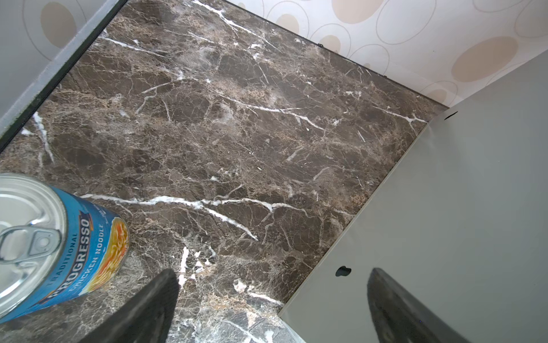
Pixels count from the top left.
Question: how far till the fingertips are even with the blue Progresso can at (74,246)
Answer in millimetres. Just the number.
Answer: 37

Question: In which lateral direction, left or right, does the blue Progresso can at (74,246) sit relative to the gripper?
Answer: left

